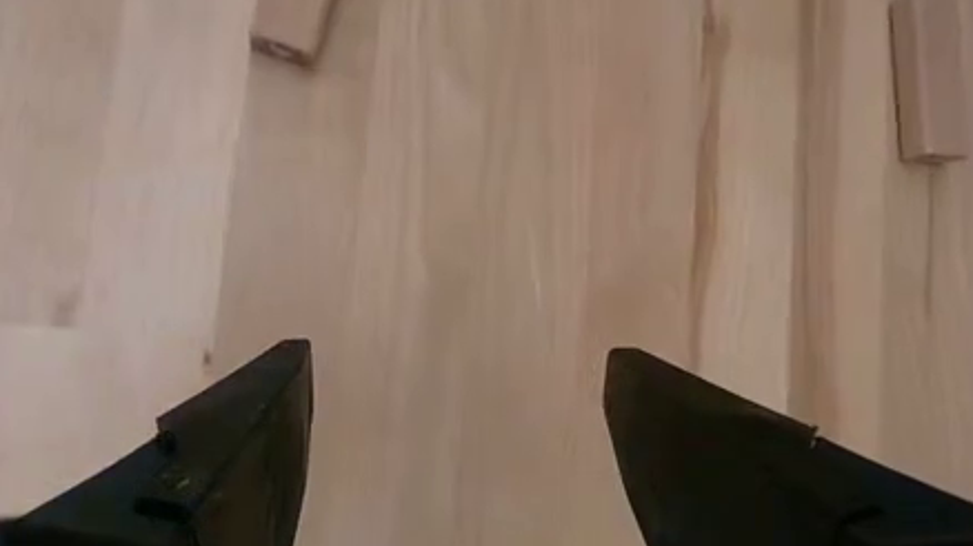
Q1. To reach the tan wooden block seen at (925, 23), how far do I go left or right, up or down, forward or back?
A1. right by 0.236 metres; up by 0.047 metres; forward by 0.262 metres

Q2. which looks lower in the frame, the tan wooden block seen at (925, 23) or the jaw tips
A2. the jaw tips

